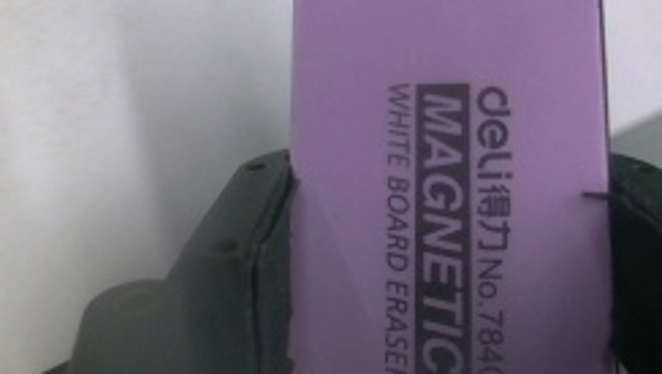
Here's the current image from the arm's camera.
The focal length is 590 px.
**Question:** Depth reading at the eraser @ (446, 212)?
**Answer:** The eraser @ (446, 212) sits about 7.7 cm away.

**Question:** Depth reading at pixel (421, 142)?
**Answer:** Pixel (421, 142) sits about 7.9 cm away.

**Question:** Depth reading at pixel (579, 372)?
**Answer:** Pixel (579, 372) sits about 7.3 cm away.

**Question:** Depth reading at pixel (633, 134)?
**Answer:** Pixel (633, 134) sits about 10.5 cm away.

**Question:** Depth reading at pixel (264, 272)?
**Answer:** Pixel (264, 272) sits about 7.0 cm away.

